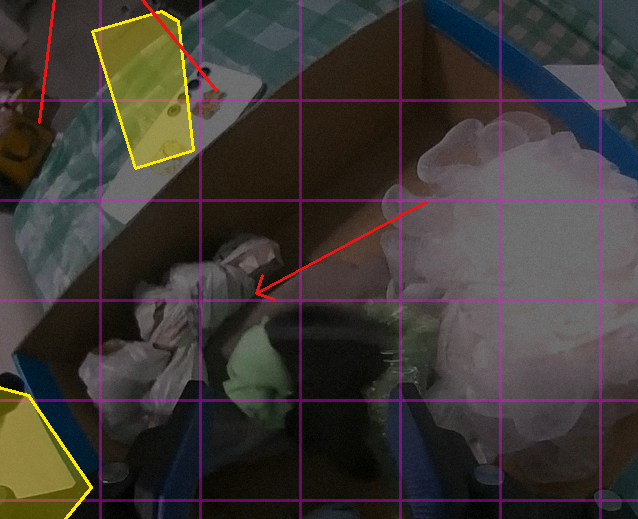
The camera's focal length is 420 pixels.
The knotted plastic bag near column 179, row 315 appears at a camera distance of 8 inches.
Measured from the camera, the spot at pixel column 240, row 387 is 8 inches away.
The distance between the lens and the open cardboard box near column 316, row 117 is 9 inches.
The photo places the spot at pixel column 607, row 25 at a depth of 24 inches.
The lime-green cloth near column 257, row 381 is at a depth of 8 inches.
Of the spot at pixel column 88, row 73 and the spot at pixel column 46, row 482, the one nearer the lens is the spot at pixel column 46, row 482.
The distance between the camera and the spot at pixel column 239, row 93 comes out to 13 inches.
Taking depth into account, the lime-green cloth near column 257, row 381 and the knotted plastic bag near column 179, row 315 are 2 inches apart.
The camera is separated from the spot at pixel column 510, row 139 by 7 inches.
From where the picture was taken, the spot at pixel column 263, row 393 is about 8 inches away.
